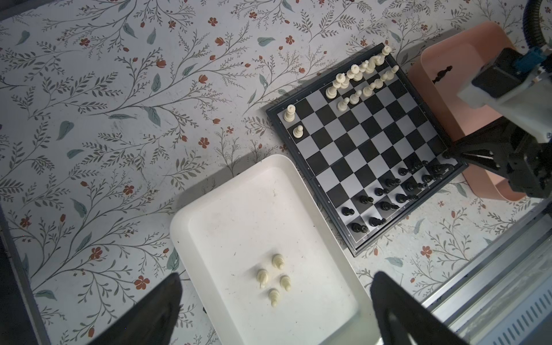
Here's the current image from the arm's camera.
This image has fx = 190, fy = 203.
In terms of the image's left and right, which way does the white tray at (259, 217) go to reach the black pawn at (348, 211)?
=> right
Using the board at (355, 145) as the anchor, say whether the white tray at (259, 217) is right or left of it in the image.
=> left
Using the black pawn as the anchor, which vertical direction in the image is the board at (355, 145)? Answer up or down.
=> up
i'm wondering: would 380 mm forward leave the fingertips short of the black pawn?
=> no
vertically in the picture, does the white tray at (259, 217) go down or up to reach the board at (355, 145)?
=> up
